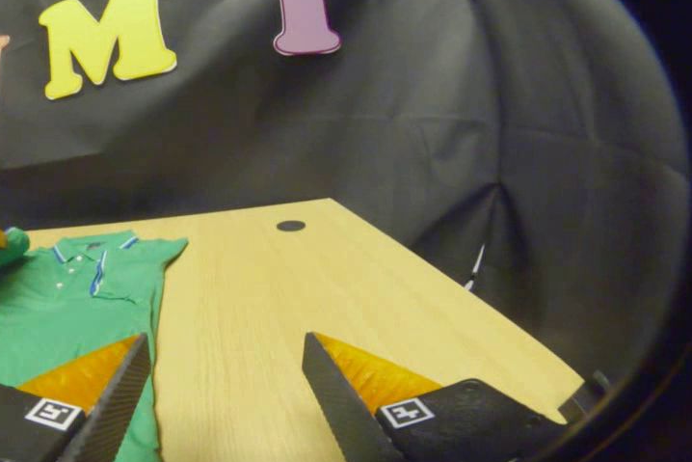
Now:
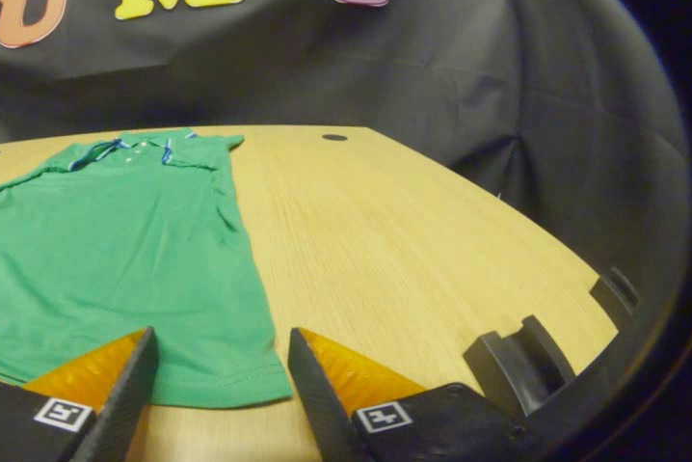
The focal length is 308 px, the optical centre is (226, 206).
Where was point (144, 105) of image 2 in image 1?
[86, 196]
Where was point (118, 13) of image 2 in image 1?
[48, 92]
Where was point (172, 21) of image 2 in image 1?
[103, 99]
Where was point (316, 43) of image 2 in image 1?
[263, 110]
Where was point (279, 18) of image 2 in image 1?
[219, 85]
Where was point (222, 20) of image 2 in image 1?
[156, 93]
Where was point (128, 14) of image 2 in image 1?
[58, 93]
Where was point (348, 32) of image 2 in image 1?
[299, 88]
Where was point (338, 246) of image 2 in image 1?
[271, 430]
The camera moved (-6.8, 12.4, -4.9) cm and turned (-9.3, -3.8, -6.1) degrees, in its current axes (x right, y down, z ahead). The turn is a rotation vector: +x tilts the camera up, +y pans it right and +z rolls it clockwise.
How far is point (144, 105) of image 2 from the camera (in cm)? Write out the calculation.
Match in image 1: (86, 196)
Lens distortion: too large to triangulate
Estimated depth ≈ 74.2 cm
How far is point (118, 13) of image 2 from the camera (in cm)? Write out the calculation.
Match in image 1: (48, 92)
Lens distortion: too large to triangulate
Estimated depth ≈ 62.3 cm
